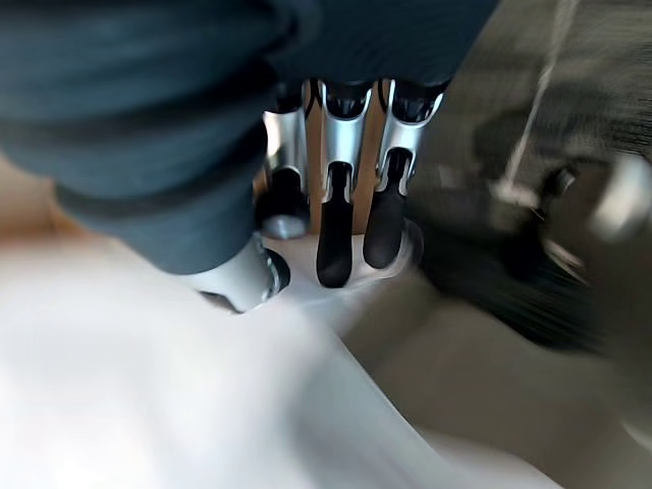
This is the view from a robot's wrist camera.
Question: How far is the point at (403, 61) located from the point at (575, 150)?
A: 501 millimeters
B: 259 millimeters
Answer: B

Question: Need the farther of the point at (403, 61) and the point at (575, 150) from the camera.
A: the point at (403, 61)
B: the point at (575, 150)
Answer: B

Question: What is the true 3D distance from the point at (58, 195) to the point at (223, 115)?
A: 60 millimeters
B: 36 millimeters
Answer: B

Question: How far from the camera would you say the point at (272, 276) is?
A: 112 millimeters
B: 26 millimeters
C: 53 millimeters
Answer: A

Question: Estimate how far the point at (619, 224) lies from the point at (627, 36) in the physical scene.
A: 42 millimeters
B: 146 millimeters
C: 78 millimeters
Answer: B

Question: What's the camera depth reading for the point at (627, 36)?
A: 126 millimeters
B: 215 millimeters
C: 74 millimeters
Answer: B

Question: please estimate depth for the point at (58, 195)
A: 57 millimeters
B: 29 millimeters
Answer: A

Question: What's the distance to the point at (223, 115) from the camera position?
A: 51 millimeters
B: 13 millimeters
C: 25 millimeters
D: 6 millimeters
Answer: A

